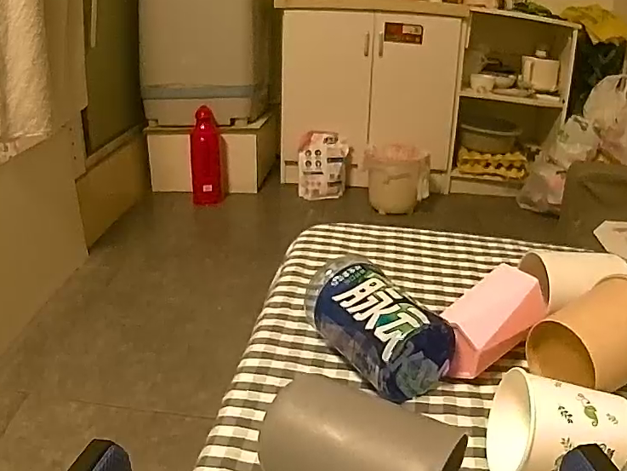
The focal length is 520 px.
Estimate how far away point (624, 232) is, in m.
1.142
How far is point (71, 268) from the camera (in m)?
1.503
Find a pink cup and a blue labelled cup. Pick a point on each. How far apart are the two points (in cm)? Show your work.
Pink cup: pixel (491, 319), depth ≈ 38.2 cm
Blue labelled cup: pixel (380, 329), depth ≈ 34.9 cm
Gap across the image ≈ 8.6 cm
Depth gap = 38.2 − 34.9 = 3.3 cm
Straight-line distance = √(gap across the image² + depth gap²) = √(8.6² + 3.3²) = 9.2 cm
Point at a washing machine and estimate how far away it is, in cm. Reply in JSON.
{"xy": [201, 29], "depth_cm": 175.1}
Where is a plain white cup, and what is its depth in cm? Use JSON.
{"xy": [576, 273], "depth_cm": 42.0}
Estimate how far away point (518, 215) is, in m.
2.015
